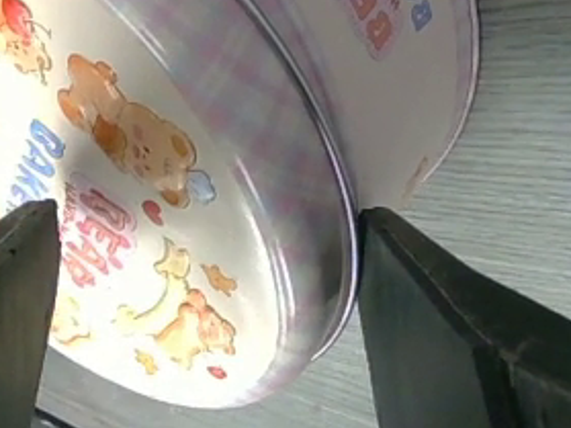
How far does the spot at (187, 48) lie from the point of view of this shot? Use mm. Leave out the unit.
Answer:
115
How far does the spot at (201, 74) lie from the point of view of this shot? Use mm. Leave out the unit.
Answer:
116
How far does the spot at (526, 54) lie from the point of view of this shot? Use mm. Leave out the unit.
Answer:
168
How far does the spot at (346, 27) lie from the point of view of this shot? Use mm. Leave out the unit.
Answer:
132
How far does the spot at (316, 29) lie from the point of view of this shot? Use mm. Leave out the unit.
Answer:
127
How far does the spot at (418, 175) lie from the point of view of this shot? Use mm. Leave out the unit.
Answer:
173
